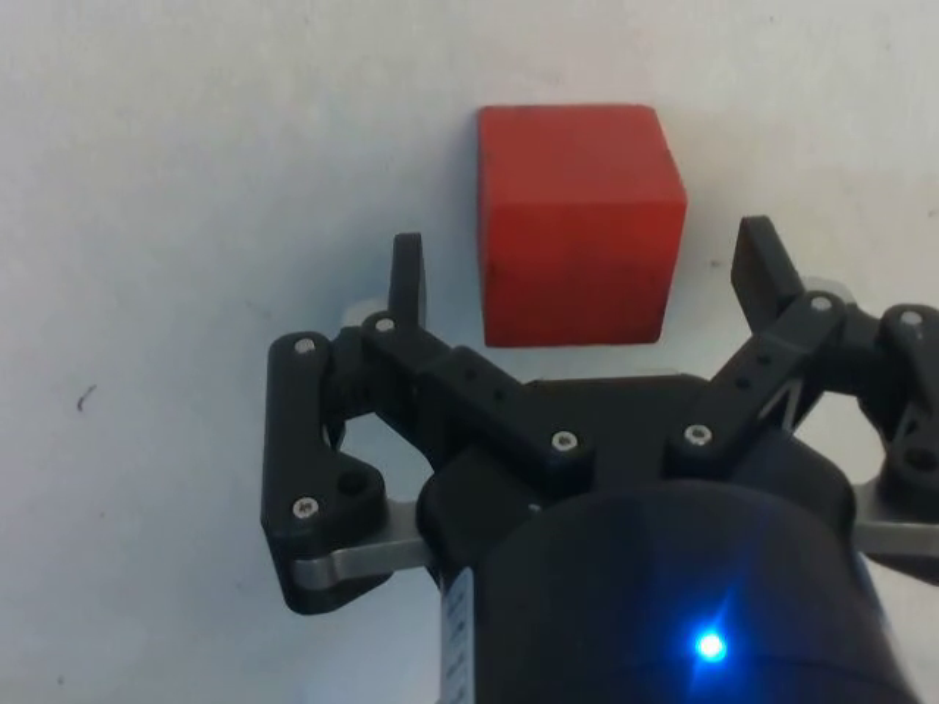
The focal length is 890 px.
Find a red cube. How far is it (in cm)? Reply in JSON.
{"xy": [581, 191], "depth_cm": 22.0}
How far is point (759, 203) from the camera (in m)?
0.279
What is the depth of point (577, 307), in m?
0.239
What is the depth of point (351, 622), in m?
0.434
